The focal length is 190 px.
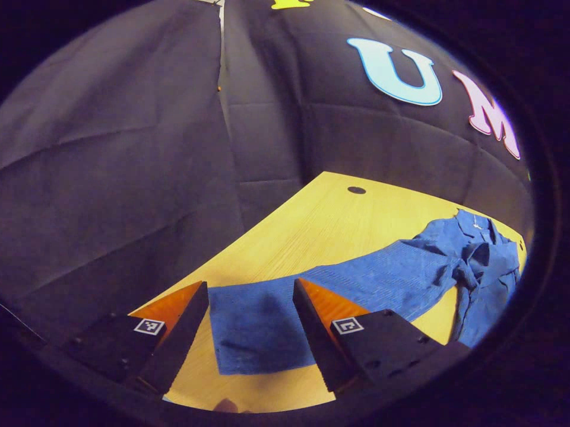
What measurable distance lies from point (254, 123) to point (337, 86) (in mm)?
366

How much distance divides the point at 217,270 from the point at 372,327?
8.45 inches

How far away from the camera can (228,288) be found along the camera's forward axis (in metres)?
0.199

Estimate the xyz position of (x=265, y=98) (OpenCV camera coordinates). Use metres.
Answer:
(-0.053, -0.503, 0.603)

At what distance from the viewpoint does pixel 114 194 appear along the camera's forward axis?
1.212ft

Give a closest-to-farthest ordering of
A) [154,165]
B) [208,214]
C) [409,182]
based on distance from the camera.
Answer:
1. [154,165]
2. [409,182]
3. [208,214]

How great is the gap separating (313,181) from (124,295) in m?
0.785

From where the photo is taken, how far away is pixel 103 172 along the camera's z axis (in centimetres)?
32.5

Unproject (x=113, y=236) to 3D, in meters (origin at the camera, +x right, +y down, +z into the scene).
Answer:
(-0.491, 0.076, 0.381)

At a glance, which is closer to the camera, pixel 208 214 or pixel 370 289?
pixel 370 289

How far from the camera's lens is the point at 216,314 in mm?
162

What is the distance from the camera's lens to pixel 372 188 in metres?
0.573

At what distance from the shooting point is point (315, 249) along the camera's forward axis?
0.290 m

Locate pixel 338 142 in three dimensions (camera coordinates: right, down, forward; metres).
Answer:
(0.206, -0.290, 0.634)

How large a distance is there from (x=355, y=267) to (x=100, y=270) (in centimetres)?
66.3

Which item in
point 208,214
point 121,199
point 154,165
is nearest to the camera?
point 121,199

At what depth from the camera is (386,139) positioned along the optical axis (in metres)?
0.538

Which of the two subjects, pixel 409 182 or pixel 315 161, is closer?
pixel 409 182

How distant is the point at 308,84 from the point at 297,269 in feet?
2.240

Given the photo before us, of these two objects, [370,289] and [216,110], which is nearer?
[370,289]

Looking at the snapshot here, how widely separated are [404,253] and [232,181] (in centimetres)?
69.1

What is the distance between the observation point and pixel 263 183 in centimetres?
81.3

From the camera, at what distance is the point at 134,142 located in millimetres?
383
